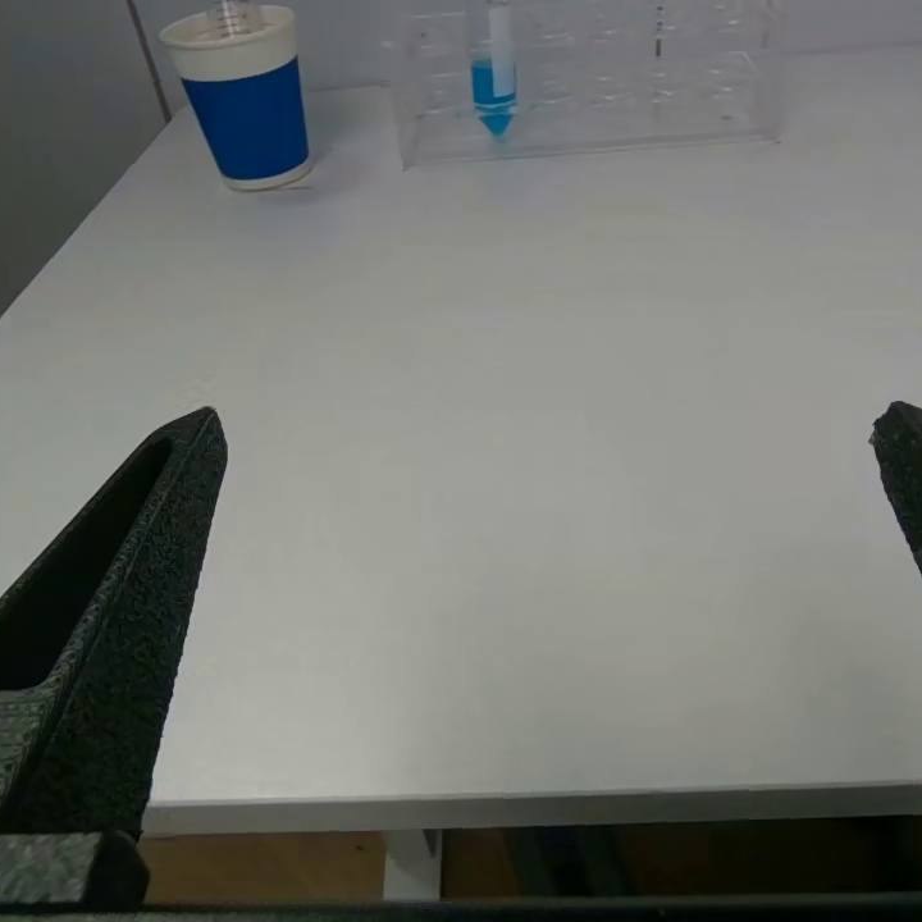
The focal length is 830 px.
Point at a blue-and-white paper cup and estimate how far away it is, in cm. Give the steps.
Position in the image: (238, 72)
Endpoints: (193, 106), (301, 93)
Apparent size = √((301 - 193)² + (106 - 93)²) = 109 px
True size ≈ 6.3 cm
Depth = focal length × true size / apparent size = 830 × 6.3 / 109 = 48.0 cm
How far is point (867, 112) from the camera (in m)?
0.529
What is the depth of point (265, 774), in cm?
22.8
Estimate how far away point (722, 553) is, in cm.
27.0
